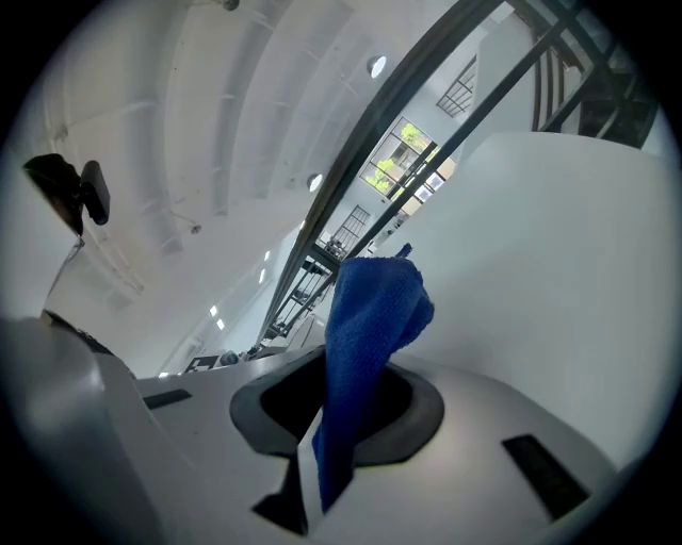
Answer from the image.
Input: How far does pixel column 294, row 174 lie from the point of view of this shot? Report lengths in meters. Number only.
Output: 5.09
Input: Estimate depth: pixel column 255, row 159. Report lengths in meters. Number only.
Output: 3.29
Input: I'm trying to figure out how much farther back pixel column 268, row 219 is than pixel column 340, row 167. Any idea? Report lengths in meters. Number only.
Output: 4.18
Input: is pixel column 204, row 252 more distant from the lens than pixel column 240, row 190
Output: no
Input: For this image, determine the depth of pixel column 272, row 166. Report lengths in meters. Number only.
Output: 3.97
